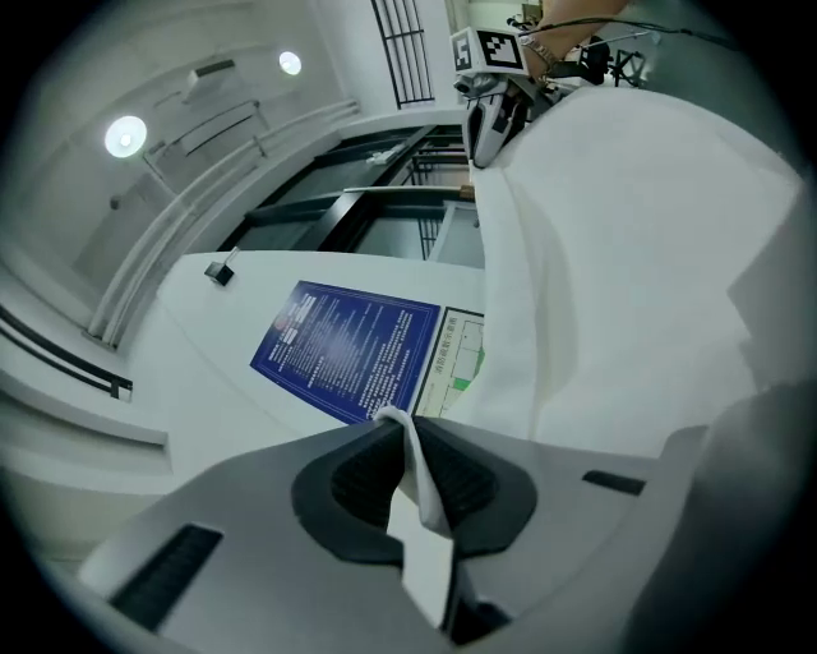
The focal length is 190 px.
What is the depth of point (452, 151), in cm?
156.6
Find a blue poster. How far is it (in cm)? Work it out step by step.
Position in the image: (346, 351)
Edge pixels: (319, 409), (364, 292)
Span in pixels = √((364 − 319)² + (409 − 292)²) = 125 px
True span ≈ 29.7 cm
Depth = focal length × true span ÷ span in pixels = 190 × 29.7 ÷ 125 = 45.1 cm
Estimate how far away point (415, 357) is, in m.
0.39
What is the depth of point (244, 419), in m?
0.39
